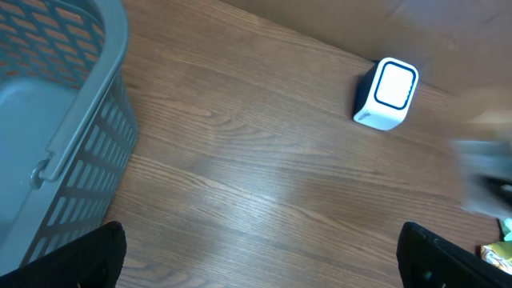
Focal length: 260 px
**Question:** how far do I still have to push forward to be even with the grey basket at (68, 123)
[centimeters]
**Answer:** 11.1cm

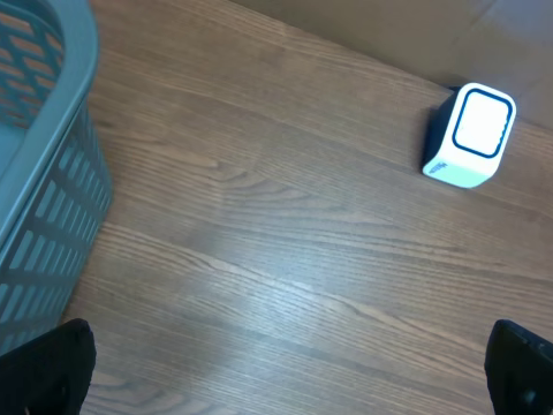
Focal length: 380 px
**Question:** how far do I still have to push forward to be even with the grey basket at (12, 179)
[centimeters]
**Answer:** 11.0cm

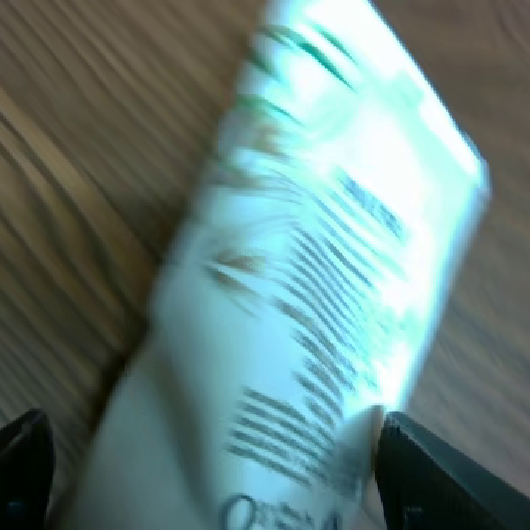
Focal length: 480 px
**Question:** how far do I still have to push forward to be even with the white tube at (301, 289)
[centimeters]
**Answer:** 1.1cm

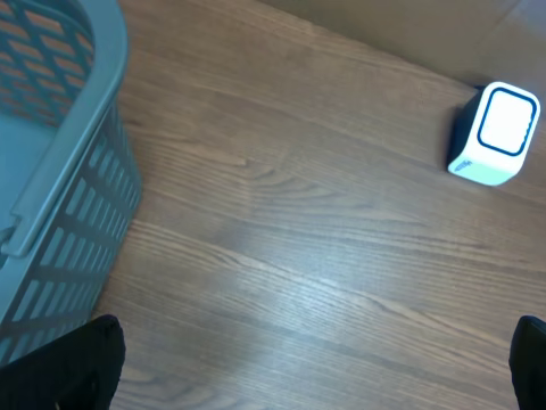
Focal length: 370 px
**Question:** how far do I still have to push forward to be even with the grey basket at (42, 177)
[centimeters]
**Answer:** 11.0cm

